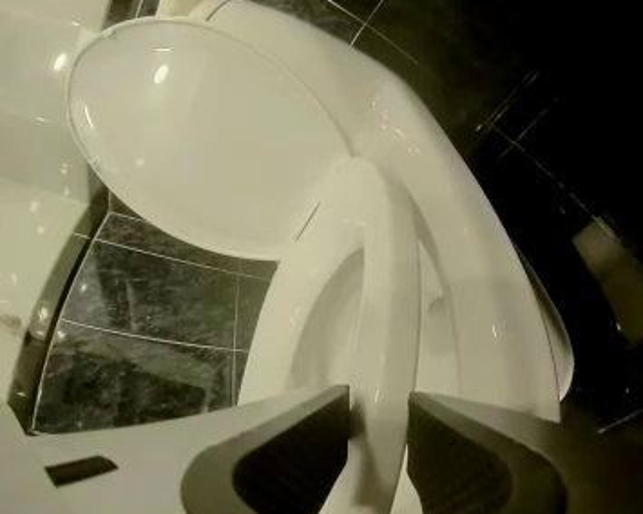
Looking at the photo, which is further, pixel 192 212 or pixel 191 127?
pixel 192 212

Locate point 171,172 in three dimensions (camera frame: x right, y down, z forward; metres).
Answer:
(-0.242, -0.130, 0.413)

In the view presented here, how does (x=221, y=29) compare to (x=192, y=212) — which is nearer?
(x=221, y=29)

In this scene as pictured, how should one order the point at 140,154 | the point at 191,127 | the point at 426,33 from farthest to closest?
the point at 426,33 > the point at 140,154 > the point at 191,127

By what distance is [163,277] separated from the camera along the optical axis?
2.277 feet

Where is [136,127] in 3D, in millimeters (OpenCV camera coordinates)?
(-284, -189, 365)

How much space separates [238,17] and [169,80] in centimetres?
12.1

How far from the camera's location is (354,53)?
37.8 cm

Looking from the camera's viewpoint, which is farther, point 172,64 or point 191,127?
point 191,127

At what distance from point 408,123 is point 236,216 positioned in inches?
12.00

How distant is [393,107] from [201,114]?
0.260 metres

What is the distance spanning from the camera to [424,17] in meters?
0.412

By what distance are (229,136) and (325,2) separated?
0.327m

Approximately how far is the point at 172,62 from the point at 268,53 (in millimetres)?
130

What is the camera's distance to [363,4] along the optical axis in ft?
1.318

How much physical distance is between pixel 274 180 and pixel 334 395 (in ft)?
1.152

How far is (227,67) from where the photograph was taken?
0.297m

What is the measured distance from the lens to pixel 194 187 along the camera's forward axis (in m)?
0.428

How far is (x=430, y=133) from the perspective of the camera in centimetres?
26.5

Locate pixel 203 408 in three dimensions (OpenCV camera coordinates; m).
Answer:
(-0.265, 0.323, 0.549)

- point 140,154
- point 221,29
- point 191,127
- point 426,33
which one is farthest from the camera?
point 426,33

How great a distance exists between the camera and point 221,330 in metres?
0.686

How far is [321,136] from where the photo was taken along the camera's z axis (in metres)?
0.342
